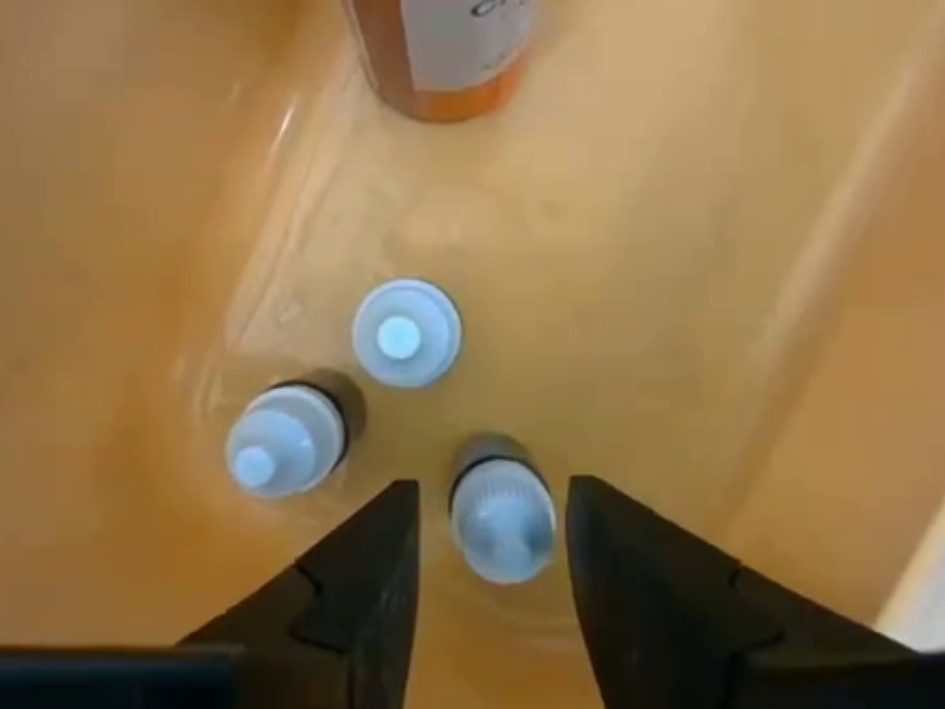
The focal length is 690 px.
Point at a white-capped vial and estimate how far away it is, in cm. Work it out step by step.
Position in the image: (500, 513)
Edges: (451, 510), (553, 510)
Size in pixels = 553 - 451 = 102 px
Physical size: about 1.6 cm
Distance from the camera = focal length * physical size / size in pixels = 690 * 1.6 / 102 = 10.8 cm
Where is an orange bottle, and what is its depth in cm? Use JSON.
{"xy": [442, 52], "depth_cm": 10.2}
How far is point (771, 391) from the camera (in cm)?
14.0
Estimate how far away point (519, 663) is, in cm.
14.3
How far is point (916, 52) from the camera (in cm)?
13.4
